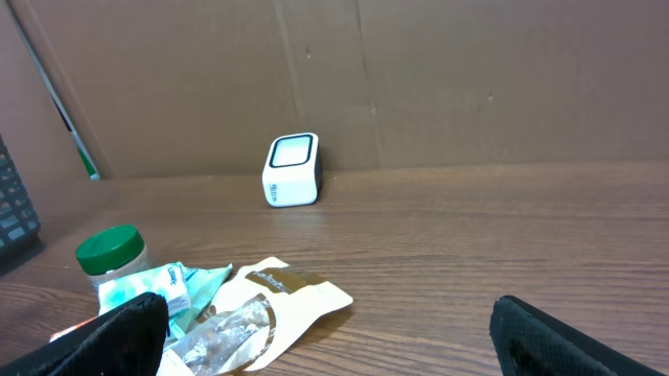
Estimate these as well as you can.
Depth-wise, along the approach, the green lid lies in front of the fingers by 9.2 inches.
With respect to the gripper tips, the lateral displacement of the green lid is 9.6 inches to the left.
